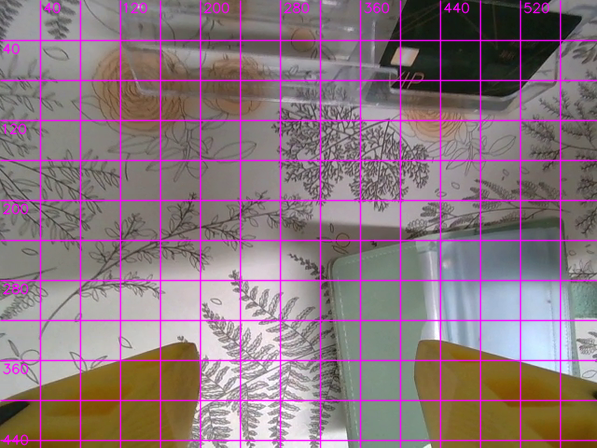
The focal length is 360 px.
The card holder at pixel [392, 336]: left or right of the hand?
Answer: right
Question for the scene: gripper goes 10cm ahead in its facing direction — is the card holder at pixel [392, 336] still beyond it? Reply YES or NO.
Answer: NO
